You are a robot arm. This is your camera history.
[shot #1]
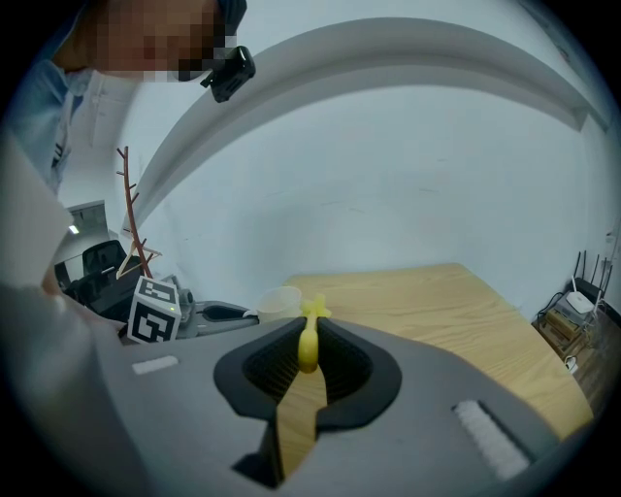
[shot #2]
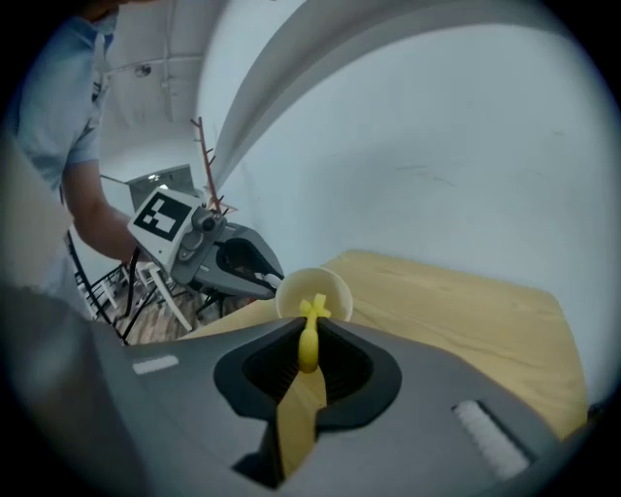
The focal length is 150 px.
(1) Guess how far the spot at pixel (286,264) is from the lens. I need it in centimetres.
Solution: 98.6
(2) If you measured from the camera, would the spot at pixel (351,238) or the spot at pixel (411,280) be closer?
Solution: spot at pixel (411,280)
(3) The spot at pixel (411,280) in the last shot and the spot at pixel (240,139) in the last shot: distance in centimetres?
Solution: 122.7
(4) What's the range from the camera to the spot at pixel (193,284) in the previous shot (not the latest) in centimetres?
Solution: 87.4
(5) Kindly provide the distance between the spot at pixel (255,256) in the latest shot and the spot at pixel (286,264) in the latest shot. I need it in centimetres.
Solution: 81.2
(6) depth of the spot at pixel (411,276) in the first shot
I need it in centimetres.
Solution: 37.4
